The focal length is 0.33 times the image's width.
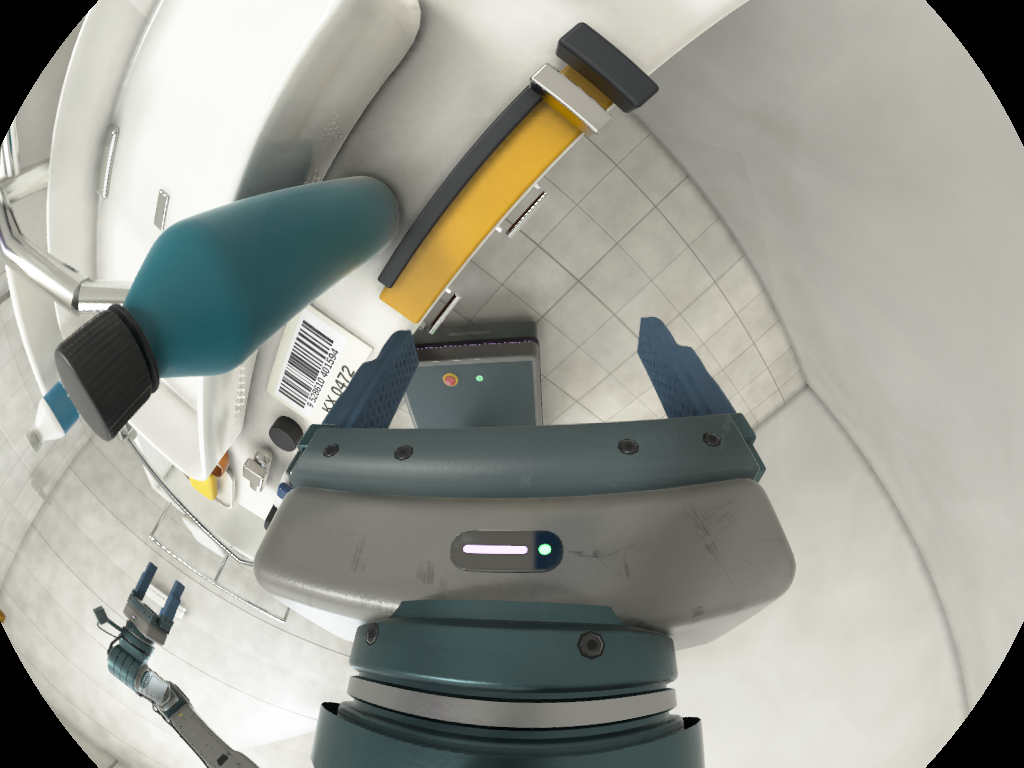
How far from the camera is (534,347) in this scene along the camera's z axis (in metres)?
0.991

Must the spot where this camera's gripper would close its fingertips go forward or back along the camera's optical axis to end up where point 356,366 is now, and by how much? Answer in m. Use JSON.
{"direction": "forward", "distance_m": 0.102}

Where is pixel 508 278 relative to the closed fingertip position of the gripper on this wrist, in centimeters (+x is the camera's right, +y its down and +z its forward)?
(-1.8, -32.6, 92.1)

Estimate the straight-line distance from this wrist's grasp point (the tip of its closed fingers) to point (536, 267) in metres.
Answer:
0.965

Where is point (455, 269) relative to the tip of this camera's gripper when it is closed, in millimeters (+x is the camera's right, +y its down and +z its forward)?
(-43, -52, 45)

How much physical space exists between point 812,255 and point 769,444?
3.755 feet

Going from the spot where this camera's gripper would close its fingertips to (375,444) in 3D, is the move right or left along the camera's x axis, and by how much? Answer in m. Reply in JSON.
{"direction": "left", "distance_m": 0.040}

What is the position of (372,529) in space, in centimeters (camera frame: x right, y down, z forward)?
(-2.6, 2.8, 5.7)

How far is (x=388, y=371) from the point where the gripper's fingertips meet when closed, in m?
0.066

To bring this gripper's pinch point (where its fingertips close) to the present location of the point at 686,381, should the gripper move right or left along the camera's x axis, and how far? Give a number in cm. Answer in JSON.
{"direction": "right", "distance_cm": 5.4}

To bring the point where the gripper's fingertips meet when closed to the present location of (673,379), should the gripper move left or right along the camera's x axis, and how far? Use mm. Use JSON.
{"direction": "right", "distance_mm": 53}

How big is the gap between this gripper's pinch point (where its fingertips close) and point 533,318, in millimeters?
1026

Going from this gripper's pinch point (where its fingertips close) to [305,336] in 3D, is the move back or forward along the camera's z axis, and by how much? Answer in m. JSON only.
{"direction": "forward", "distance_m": 0.086}

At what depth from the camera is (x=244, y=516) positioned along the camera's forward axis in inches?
69.61

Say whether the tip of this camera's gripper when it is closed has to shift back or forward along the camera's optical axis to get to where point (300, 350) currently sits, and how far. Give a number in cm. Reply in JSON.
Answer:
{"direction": "forward", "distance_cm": 9.5}

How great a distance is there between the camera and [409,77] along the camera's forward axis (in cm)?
14.1

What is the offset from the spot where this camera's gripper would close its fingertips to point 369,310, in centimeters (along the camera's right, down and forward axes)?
(-11.4, -3.4, 7.5)

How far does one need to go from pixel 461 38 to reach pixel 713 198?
101.1 centimetres

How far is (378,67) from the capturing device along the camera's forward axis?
120mm

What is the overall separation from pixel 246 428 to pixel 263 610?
2188 mm
